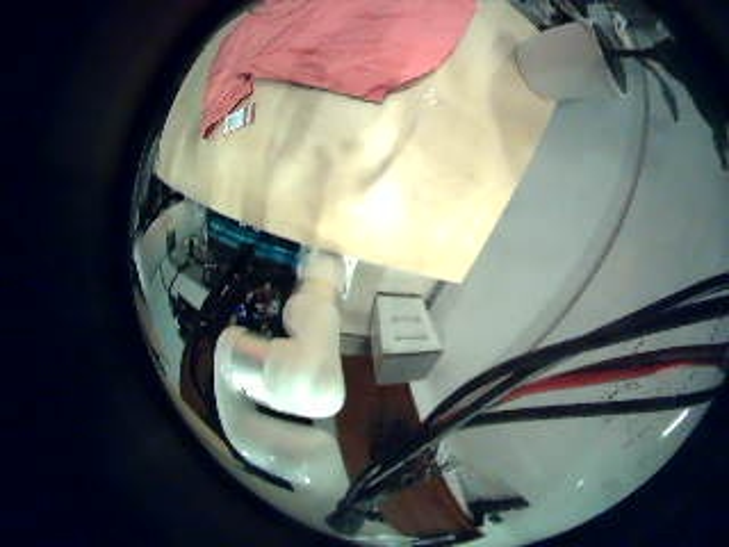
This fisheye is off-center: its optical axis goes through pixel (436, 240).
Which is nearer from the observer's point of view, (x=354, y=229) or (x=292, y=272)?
(x=354, y=229)

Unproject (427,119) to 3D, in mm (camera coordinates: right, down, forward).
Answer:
(-18, -219, 269)

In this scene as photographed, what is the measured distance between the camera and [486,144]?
324 millimetres

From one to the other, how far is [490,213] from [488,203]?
26 millimetres

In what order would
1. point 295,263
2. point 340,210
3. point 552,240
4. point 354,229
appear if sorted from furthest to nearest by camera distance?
point 552,240
point 295,263
point 354,229
point 340,210

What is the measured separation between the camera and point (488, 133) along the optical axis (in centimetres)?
31.4

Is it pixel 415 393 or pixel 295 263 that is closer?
pixel 295 263

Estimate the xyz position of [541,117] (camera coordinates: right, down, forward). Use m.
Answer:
(0.263, -0.312, 0.328)

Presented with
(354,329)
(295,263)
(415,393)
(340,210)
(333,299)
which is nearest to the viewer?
(333,299)

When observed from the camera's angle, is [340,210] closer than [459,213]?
Yes

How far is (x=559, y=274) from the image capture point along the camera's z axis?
2.050 ft

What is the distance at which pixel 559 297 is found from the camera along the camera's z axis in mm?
601

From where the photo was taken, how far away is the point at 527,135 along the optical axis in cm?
34.1

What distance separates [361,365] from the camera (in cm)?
112.5

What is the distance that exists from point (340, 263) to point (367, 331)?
1418 mm

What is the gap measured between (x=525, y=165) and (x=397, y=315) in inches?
44.47

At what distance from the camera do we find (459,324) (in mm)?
1022

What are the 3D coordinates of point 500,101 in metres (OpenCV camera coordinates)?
(0.135, -0.298, 0.287)

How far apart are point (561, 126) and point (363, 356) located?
2.156m

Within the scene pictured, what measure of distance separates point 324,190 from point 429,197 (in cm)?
20.0

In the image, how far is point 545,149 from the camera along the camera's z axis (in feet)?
2.505

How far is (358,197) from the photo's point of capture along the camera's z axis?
11.52 inches

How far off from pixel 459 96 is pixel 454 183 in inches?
6.88
